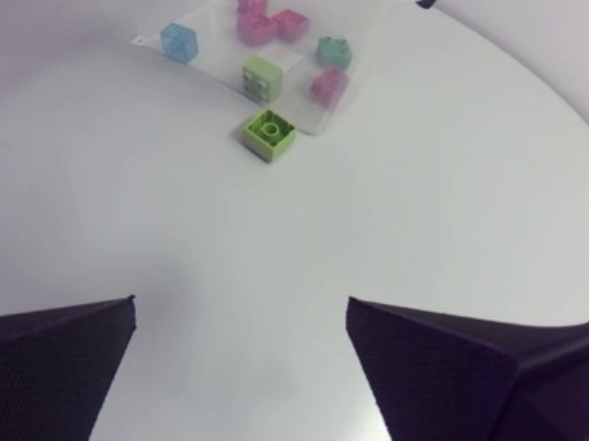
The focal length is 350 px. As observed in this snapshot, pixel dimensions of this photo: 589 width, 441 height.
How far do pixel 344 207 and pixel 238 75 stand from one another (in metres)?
0.150

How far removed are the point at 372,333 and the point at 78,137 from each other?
0.295 m

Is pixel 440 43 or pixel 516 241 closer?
pixel 516 241

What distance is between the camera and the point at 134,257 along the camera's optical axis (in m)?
0.232

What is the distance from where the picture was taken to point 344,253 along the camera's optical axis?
26.2 centimetres

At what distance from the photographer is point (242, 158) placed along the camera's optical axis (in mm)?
280

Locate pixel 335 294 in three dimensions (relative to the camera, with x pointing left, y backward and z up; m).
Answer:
(-0.031, -0.248, -0.053)

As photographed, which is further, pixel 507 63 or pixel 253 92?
pixel 507 63

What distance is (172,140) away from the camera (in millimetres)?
277

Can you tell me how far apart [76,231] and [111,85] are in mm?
160

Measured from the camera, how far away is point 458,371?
56mm

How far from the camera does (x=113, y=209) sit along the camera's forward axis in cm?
24.3

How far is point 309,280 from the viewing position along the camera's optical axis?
24.9 centimetres

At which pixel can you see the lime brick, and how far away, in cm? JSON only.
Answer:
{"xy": [270, 130], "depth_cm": 27.8}

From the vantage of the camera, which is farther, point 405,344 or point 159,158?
point 159,158

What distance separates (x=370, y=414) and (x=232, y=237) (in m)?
0.166

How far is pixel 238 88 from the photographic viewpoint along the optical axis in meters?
0.305

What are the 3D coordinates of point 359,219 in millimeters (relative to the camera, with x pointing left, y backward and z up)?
(-53, -276, 1)
